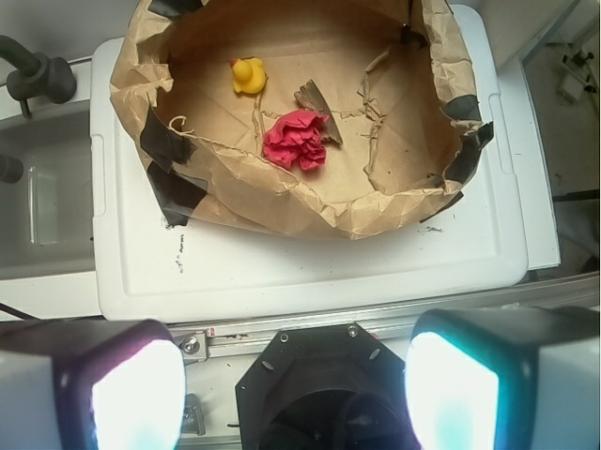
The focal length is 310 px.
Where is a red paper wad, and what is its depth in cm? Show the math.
Position in the image: (296, 140)
Edge pixels: (264, 136), (323, 142)
Apparent size = √((323 - 264)² + (142 - 136)²) = 59 px
Real size ≈ 5.1 cm
Depth = focal length · real size / apparent size = 310 · 5.1 / 59 = 26.8 cm
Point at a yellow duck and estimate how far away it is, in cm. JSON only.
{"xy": [247, 76], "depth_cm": 28.5}
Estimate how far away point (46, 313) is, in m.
0.298
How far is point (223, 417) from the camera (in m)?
0.280
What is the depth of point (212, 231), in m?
0.295
